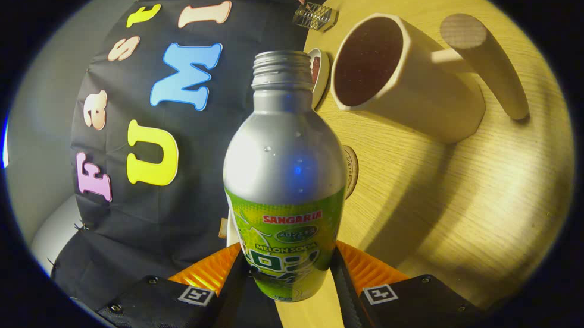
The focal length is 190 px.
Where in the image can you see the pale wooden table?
(469,207)

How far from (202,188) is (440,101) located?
85.4 centimetres

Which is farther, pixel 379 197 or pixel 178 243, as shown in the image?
pixel 178 243

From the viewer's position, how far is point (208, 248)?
0.82 meters

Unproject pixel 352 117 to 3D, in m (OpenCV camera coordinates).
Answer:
(0.103, -0.091, 0.315)

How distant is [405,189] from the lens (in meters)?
0.19

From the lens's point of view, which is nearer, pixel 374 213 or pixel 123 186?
pixel 374 213

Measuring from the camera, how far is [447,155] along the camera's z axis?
142mm

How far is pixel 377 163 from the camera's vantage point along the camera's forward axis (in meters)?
0.24

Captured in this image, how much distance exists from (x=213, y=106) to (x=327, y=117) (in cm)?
54.1

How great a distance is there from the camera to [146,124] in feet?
2.24

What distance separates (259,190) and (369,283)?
0.08 m

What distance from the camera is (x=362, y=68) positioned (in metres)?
0.14

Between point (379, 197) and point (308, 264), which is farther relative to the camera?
point (379, 197)

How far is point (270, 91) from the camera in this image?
8.1 cm

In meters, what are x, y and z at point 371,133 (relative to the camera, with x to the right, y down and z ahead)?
(0.114, -0.051, 0.262)

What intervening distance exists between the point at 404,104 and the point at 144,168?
96.6 cm

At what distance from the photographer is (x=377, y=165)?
0.789 ft
